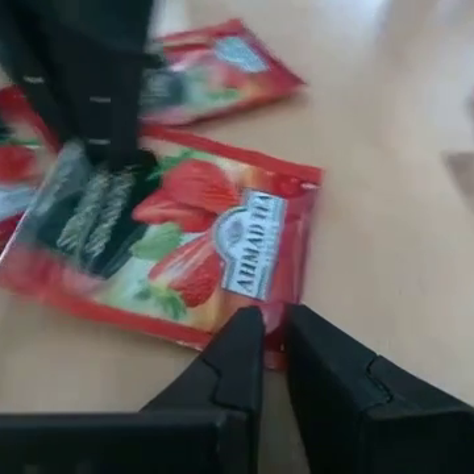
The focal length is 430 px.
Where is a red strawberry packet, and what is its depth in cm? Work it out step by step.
Location: (152, 248)
Edge pixels: (35, 199), (303, 271)
Size in the image = sqrt((303 - 35)^2 + (271 - 199)^2) = 278 px
Physical size ≈ 7.2 cm
Distance from the camera = focal length * physical size / size in the image = 430 * 7.2 / 278 = 11.1 cm
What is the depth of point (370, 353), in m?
0.076
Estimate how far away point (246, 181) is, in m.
0.123
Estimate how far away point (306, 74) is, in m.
0.155
